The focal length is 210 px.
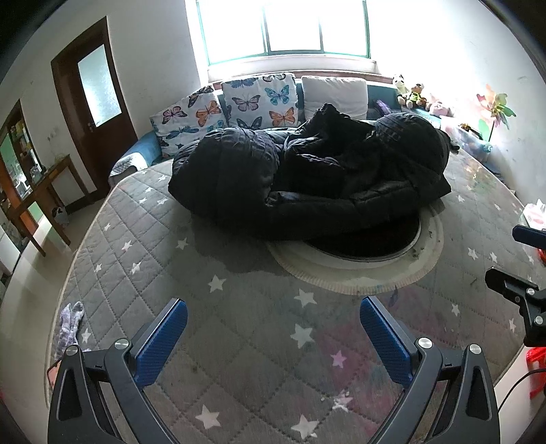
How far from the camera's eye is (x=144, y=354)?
0.206 ft

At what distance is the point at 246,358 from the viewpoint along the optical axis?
0.676 ft

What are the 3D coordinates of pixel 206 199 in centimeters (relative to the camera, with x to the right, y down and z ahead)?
(-9.8, -5.2, 29.4)

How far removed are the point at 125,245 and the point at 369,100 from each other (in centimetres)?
236.5

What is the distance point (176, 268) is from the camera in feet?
0.997

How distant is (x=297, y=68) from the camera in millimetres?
1979

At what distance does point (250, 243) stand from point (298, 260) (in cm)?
7.8

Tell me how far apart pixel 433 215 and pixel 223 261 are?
1.252 ft

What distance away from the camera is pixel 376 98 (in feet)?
5.566

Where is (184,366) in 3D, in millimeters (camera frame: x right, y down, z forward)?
(-107, 157, 201)

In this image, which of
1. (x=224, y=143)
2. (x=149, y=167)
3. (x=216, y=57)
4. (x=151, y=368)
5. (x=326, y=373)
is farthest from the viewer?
(x=216, y=57)

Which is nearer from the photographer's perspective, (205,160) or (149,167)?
(205,160)

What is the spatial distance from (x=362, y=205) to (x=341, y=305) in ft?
0.427

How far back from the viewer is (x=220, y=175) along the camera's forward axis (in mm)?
268

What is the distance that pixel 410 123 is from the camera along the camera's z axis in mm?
240

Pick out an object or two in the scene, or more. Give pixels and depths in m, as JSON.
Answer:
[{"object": "star-quilted bench", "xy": [238, 324], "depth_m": 0.236}, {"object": "black puffy quilted coat", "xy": [307, 177], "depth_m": 0.273}]

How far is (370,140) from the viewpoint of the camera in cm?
28.3

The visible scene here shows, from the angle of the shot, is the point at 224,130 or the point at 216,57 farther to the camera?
the point at 216,57
